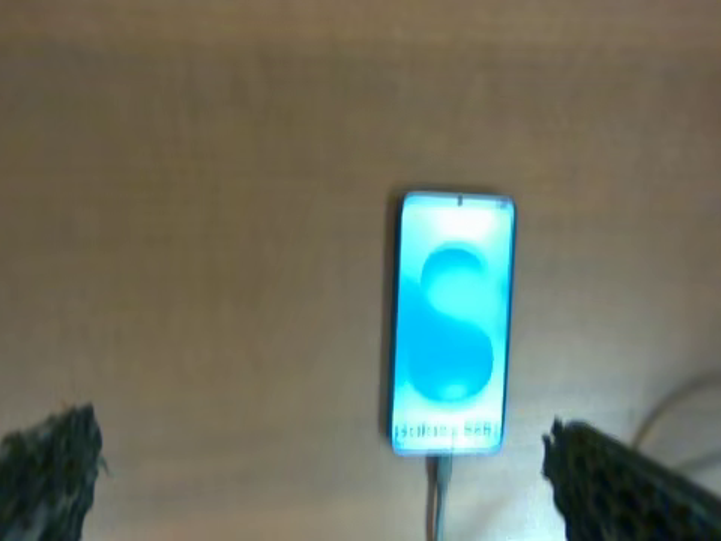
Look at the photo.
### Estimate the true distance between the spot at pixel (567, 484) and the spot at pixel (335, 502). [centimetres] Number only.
23.7

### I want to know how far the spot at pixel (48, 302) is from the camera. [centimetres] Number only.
26.3

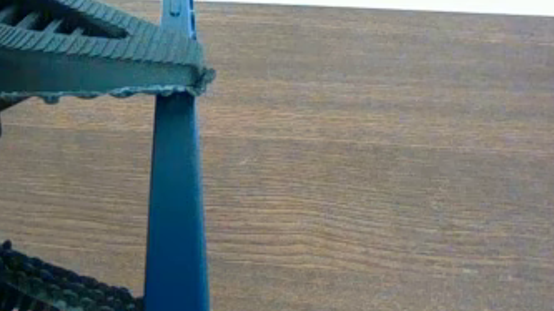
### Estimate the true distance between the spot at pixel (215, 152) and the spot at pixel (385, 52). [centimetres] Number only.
18.2

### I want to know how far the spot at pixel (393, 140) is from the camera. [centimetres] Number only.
46.3

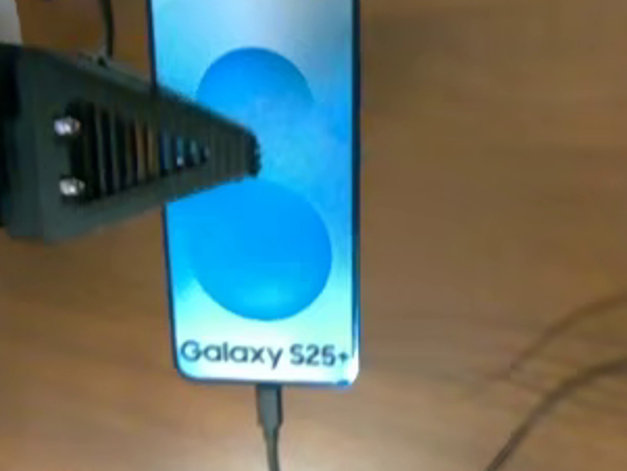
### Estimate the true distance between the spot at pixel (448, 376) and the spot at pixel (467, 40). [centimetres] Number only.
24.3

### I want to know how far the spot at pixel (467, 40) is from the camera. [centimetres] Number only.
49.0

